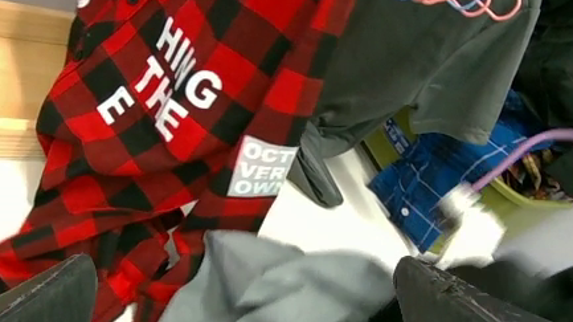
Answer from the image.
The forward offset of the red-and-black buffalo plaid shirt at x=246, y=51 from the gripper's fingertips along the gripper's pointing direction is 26.0 cm.
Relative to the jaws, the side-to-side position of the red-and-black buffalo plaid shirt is 0.7 cm left.
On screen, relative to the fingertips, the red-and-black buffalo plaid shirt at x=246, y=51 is higher.
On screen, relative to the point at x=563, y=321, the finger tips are higher.
